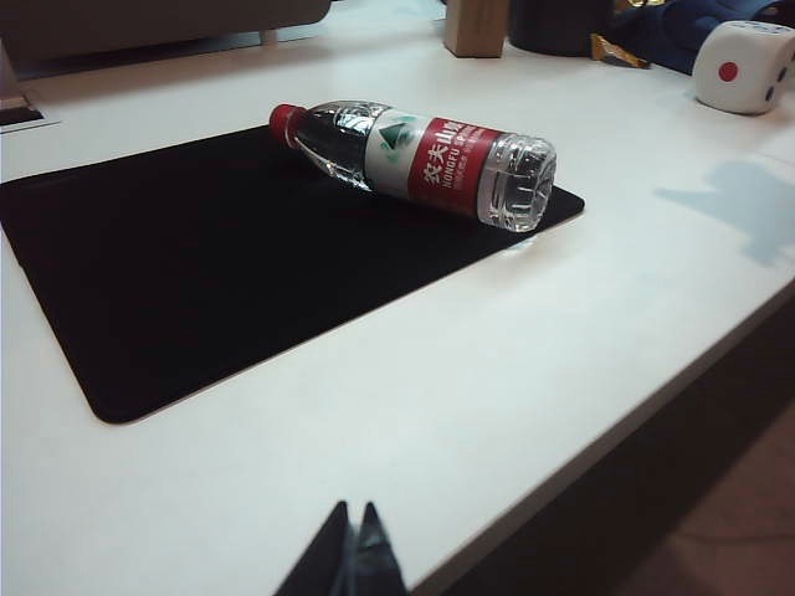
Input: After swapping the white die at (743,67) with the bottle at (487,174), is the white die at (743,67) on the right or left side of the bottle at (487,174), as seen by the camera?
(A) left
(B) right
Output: (A)
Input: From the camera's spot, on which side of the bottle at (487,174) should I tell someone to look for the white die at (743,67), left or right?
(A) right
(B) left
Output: (A)
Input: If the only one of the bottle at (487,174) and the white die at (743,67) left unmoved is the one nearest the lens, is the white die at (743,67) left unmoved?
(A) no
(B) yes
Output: (A)
